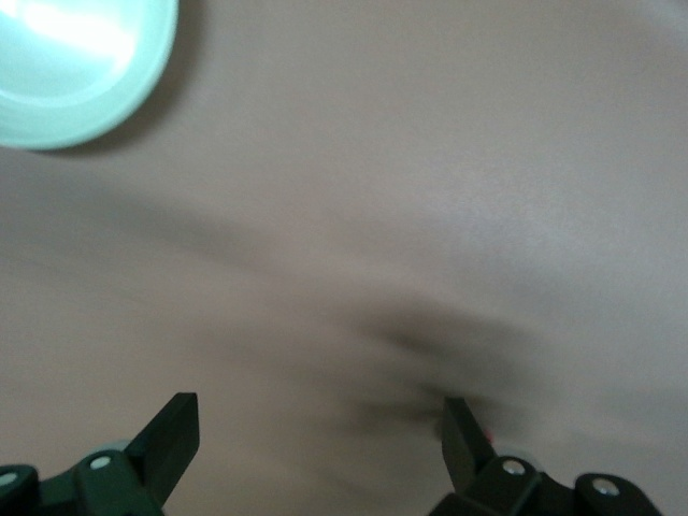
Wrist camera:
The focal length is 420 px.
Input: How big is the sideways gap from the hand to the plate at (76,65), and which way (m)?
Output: Left by 0.169 metres.
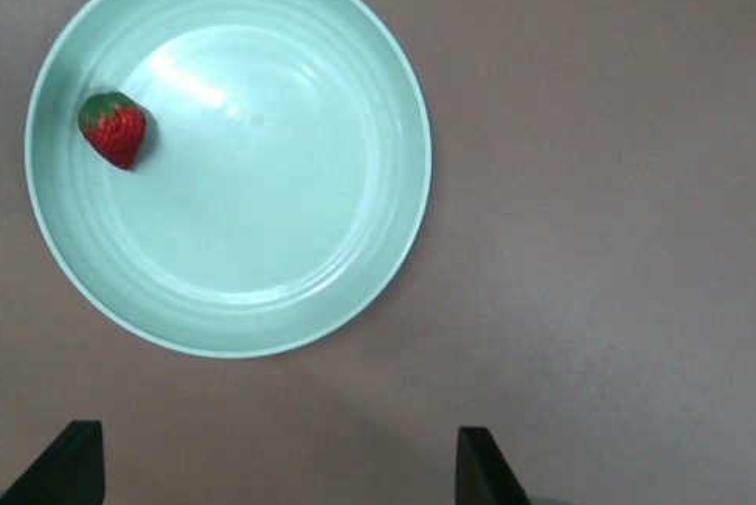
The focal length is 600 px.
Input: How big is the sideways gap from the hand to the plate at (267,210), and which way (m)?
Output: Left by 0.017 metres.
